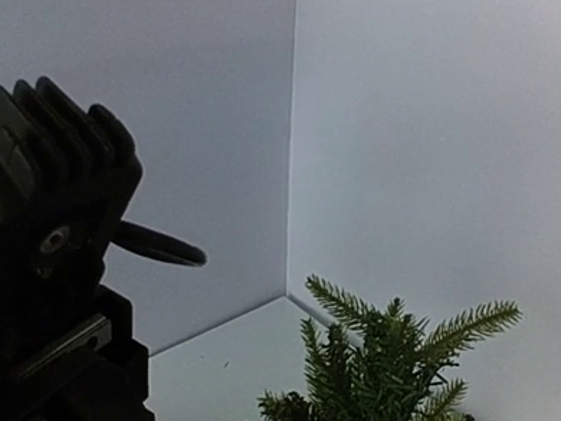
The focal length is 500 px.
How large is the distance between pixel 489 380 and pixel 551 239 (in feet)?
0.792

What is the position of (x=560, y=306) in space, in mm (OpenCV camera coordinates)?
(334, 114, 518)

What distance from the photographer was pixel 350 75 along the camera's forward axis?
68.9cm

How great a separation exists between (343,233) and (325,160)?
12.1cm

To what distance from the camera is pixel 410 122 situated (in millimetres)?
630

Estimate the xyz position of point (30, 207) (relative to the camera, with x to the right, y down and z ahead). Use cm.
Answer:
(-4.2, -0.1, 7.6)

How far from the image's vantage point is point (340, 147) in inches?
29.30

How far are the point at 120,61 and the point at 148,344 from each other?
0.454 meters

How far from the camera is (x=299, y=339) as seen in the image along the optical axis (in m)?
0.839

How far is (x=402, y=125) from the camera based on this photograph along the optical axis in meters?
0.642

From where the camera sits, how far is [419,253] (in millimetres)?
679

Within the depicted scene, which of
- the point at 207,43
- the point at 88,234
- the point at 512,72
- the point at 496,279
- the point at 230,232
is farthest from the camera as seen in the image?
the point at 230,232

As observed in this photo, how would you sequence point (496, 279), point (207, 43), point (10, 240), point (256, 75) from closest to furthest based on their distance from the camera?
point (10, 240) < point (496, 279) < point (207, 43) < point (256, 75)

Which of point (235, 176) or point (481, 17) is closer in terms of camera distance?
point (481, 17)

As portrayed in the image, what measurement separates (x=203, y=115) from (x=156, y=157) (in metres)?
0.092

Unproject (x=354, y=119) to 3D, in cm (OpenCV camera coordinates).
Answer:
(10.6, -13.2, 70.6)

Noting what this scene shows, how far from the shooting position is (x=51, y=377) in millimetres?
121

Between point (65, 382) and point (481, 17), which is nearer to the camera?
point (65, 382)

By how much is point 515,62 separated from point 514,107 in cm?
5.2

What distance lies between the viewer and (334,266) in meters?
0.831

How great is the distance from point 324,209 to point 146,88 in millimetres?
349

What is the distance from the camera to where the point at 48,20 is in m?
0.511
